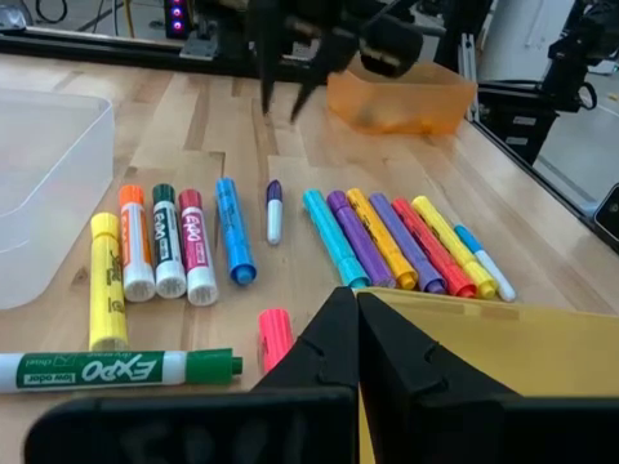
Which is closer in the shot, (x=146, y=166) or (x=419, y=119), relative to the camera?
(x=146, y=166)

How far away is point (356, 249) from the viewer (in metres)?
0.320

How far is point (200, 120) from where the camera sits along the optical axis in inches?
20.78

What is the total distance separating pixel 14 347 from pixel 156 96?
1.420 feet

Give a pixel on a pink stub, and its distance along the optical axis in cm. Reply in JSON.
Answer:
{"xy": [276, 338], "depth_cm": 23.5}

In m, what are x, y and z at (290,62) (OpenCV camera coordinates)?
(-0.032, -0.298, 0.737)

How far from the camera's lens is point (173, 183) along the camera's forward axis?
395mm

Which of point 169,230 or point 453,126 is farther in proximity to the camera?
point 453,126

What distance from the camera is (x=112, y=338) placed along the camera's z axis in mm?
224

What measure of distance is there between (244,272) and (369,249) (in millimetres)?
96

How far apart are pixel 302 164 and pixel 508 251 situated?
228mm

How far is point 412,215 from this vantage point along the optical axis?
1.181 ft

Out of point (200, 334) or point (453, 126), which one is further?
point (453, 126)

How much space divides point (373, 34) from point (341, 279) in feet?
0.616

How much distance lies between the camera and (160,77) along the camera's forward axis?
2.106ft

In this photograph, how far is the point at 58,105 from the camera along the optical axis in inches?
14.43

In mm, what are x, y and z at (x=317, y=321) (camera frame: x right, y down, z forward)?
(2, 18, 84)

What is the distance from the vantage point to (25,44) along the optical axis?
65.5cm
